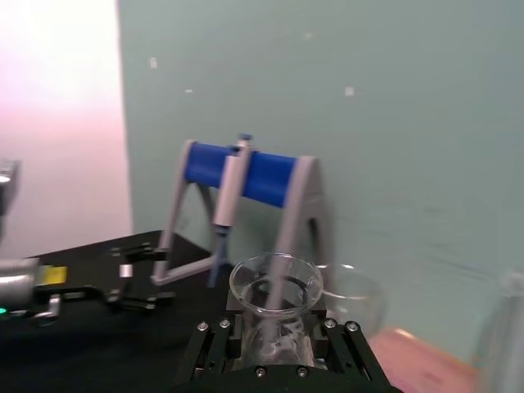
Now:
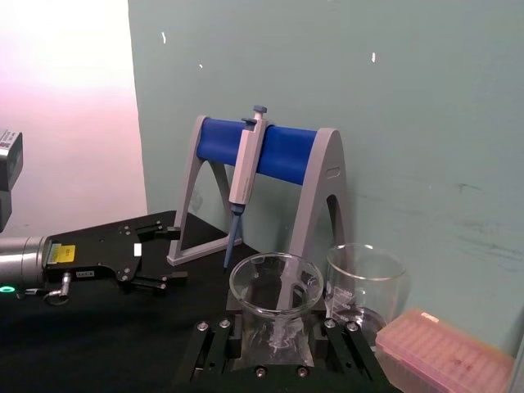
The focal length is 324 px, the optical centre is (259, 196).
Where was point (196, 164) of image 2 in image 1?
[184, 186]
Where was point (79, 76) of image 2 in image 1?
[69, 98]
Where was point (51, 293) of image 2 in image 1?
[38, 314]
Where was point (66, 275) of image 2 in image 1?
[54, 296]
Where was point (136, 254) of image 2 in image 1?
[122, 275]
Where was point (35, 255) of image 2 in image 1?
[25, 277]
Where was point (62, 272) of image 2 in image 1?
[50, 293]
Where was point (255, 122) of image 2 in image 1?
[240, 149]
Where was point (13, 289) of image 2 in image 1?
[4, 310]
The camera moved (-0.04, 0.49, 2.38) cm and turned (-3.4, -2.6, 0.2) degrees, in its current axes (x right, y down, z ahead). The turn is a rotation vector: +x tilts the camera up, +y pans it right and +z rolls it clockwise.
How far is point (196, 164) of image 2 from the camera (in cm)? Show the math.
Match in image 1: (184, 186)
Lens distortion: small
Corrected for the turn = (184, 186) rotated by (3.4, 2.6, -0.2) degrees = (199, 167)
Parallax in x = 199 − 196 = 3 px, too small to triangulate
Depth ≈ 58.0 cm
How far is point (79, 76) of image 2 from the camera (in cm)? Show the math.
Match in image 1: (69, 98)
Lens distortion: small
Corrected for the turn = (69, 98) rotated by (3.4, 2.6, -0.2) degrees = (84, 80)
Parallax in x = 84 − 79 = 5 px, too small to triangulate
Depth ≈ 90.7 cm
